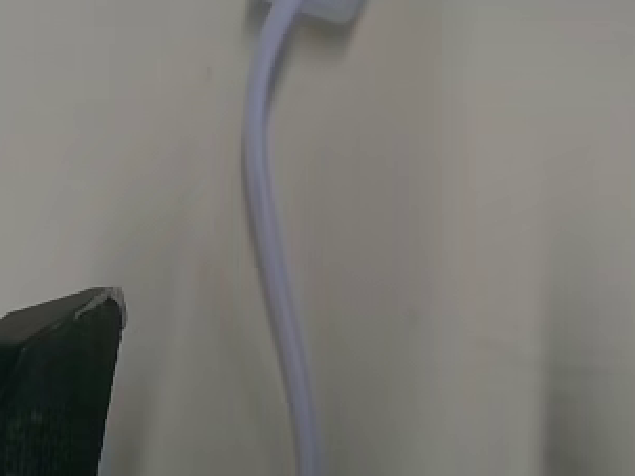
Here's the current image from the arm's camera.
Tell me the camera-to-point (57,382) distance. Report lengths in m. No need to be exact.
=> 0.08 m.
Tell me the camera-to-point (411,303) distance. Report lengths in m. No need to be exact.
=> 0.16 m.
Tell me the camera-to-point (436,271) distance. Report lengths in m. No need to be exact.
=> 0.16 m.
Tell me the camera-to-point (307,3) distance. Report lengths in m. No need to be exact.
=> 0.18 m.
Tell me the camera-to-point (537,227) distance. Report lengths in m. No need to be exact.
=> 0.16 m.
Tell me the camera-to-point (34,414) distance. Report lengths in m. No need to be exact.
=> 0.08 m.
